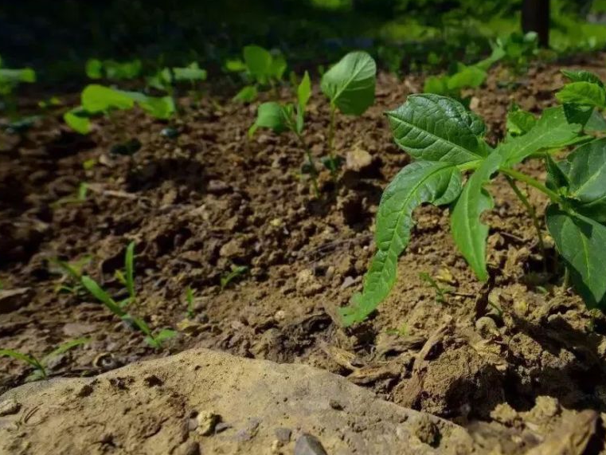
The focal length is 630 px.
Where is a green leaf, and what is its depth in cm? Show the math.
Location: (400, 227)
Edges: (347, 324), (435, 162)
Size in the image = √((435 − 347)² + (324 − 162)²) = 184 px
Actual size ≈ 7.8 cm
Depth = focal length × actual size ÷ size in the image = 630 × 7.8 ÷ 184 = 26.7 cm
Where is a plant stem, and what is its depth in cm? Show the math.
Location: (531, 215)
Edges: (507, 175), (545, 269)
Size in the image = √((545 − 507)² + (269 − 175)²) = 101 px
Actual size ≈ 4.9 cm
Depth = focal length × actual size ÷ size in the image = 630 × 4.9 ÷ 101 = 30.6 cm
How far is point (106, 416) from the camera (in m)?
0.26
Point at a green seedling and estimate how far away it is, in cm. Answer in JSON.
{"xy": [564, 183], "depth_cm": 27.4}
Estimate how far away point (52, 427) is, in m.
0.26
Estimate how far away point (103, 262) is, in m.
0.40
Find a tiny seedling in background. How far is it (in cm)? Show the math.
Location: (349, 88)
Edges: (328, 155), (362, 52)
Size in the image = √((362 − 328)² + (155 − 52)²) = 108 px
Actual size ≈ 7.0 cm
Depth = focal length × actual size ÷ size in the image = 630 × 7.0 ÷ 108 = 40.8 cm
